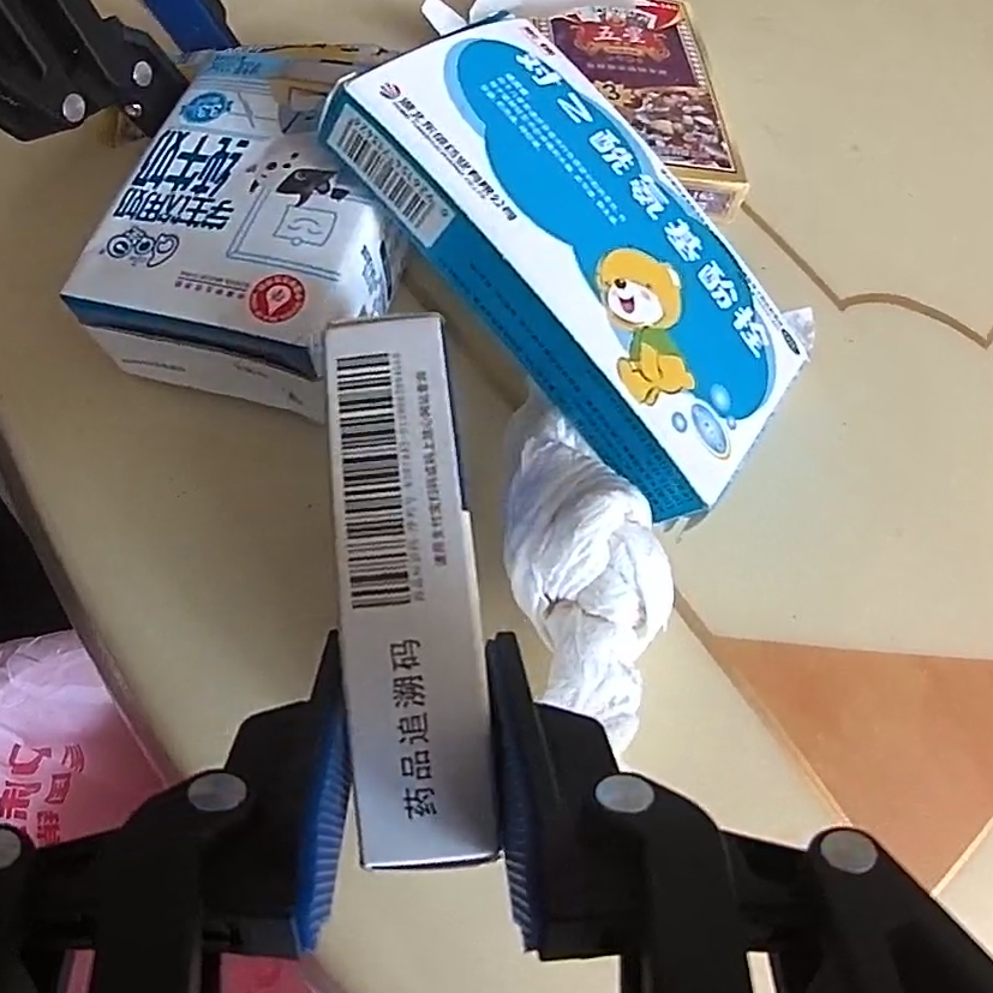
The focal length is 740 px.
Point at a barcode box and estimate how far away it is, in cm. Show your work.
Pixel: (401, 549)
Edge pixels: (338, 598), (477, 586)
Size in the image = √((477 - 338)² + (598 - 586)²) = 140 px
Real size ≈ 2.0 cm
Distance = focal length × real size / size in the image = 740 × 2.0 / 140 = 10.6 cm
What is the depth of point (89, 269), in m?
0.147
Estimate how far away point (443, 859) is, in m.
0.092
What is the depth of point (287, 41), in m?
0.227
